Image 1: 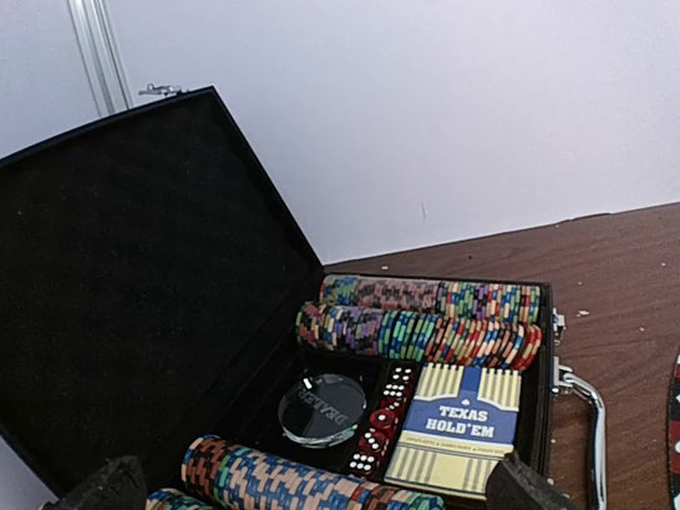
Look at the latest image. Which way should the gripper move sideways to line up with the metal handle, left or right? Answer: right
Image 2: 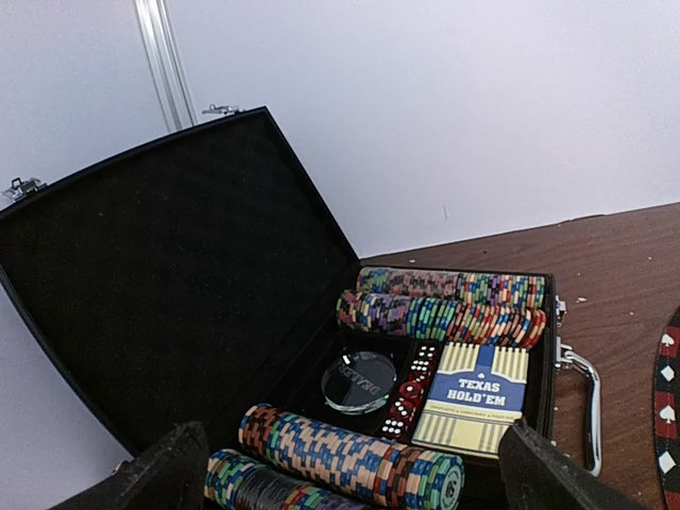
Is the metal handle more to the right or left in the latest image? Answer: right
